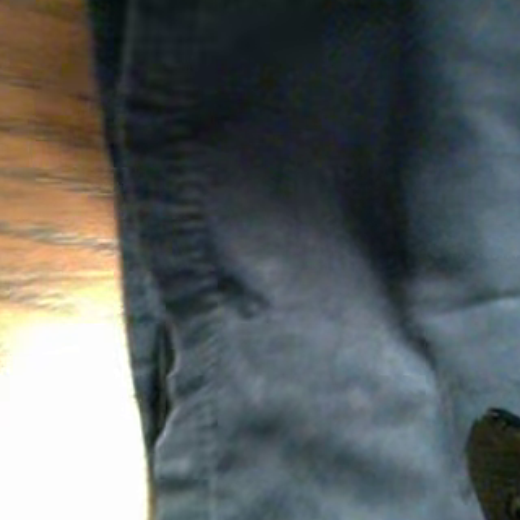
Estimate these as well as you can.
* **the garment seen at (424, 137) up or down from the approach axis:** Up.
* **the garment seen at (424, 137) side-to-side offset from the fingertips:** 4.8 centimetres right.
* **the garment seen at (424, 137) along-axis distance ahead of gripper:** 5.1 centimetres.
